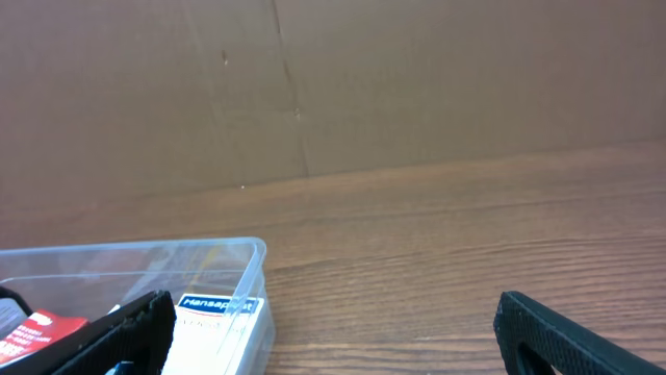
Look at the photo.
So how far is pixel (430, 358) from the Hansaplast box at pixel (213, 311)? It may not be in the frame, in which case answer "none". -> ~18.8 cm
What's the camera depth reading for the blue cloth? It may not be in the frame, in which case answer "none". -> none
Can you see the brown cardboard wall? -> yes
